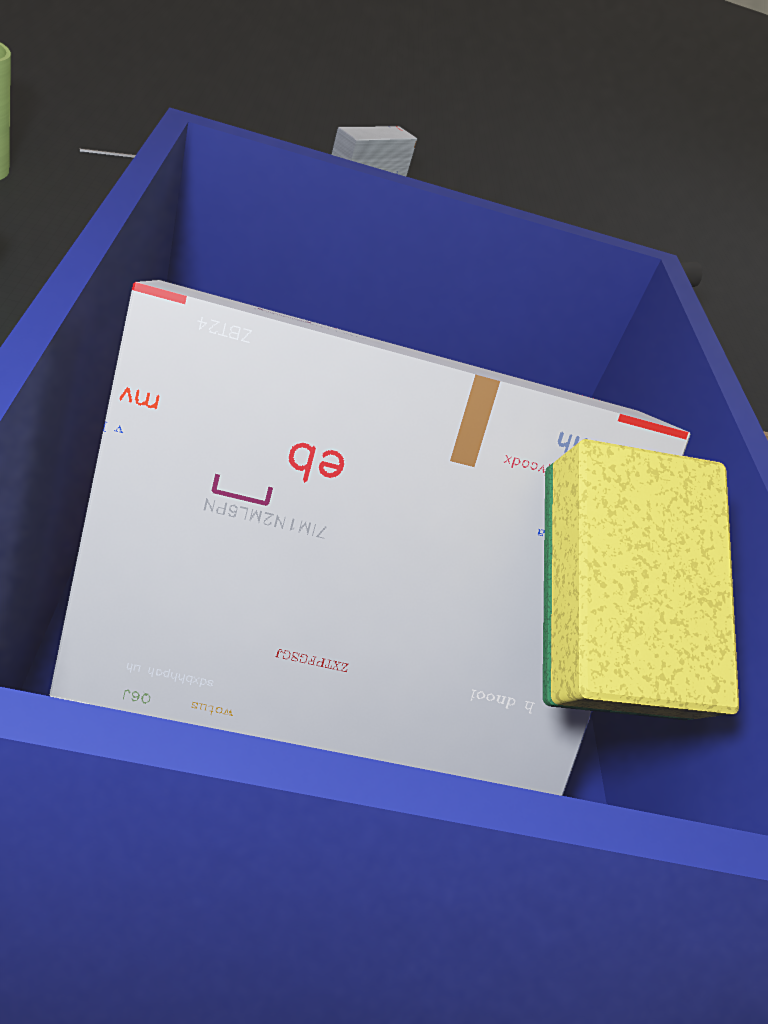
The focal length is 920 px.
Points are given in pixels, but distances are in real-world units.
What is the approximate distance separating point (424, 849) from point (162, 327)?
196mm

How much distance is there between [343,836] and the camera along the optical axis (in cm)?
21.8

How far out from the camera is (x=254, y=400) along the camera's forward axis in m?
0.329

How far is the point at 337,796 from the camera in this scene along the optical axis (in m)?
0.209

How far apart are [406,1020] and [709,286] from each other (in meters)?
0.895

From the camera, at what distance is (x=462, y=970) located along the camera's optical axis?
261 millimetres

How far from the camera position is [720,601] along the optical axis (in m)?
0.312

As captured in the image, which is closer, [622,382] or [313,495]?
[313,495]

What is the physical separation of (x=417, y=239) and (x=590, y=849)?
390 millimetres

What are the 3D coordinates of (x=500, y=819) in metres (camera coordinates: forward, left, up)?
(0.216, -0.027, -0.073)

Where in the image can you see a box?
(326, 541)

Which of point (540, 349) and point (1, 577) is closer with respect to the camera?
point (1, 577)

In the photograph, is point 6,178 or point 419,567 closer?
point 419,567

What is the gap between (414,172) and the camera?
1.017 meters

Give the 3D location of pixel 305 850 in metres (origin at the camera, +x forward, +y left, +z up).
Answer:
(0.222, 0.019, -0.082)

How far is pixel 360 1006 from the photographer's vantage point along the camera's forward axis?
27.9 cm

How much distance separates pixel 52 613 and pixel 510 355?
311 millimetres

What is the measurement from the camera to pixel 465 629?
1.178ft
